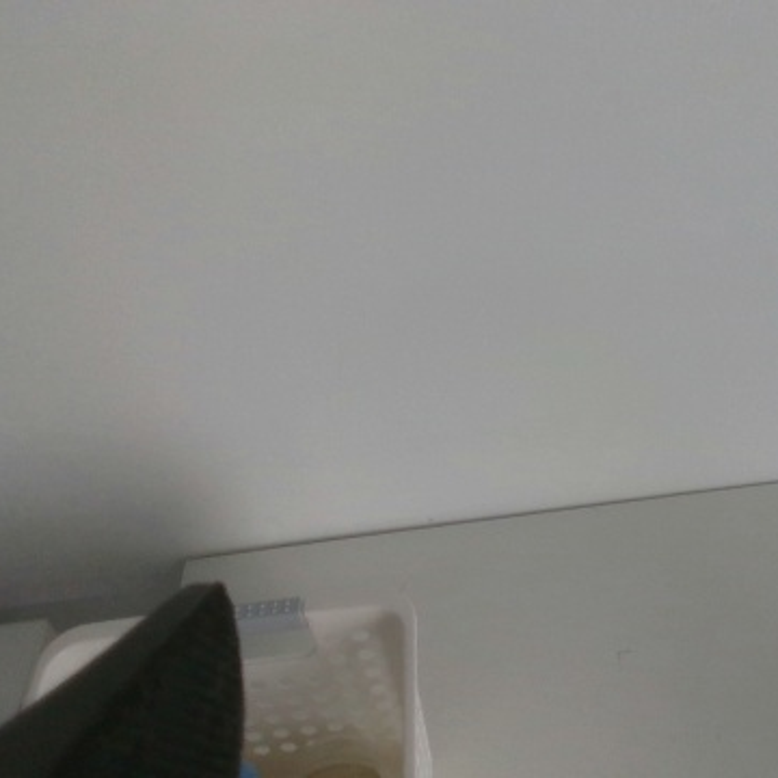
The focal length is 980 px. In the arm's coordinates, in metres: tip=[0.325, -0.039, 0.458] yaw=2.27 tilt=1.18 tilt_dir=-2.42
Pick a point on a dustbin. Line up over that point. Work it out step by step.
Dustbin: pixel (333, 634)
Going straight down, the gripper lands: below the image
Error right in the image ≈ -0.113 m
Error up in the image ≈ 0.202 m
Image right, in the arm's axes = (cos(yaw), sin(yaw)) = (cos(2.27), sin(2.27)) = (-0.644, 0.765)
Image up, in the arm's axes = (-sin(yaw), cos(yaw)) = (-0.765, -0.644)
Move = error right × image right + error up × image up = -0.113 × (-0.644, 0.765) + 0.202 × (-0.765, -0.644) = (-0.082, -0.217) m
Goal = tip + move = (0.325, -0.039) + (-0.082, -0.217) = (0.243, -0.256) m
Distance to move = √((-0.082)² + (-0.217)²) = 0.232 m
Lined up before the move (within 0.02 m)? 0.232 ≥ 0.02, so no
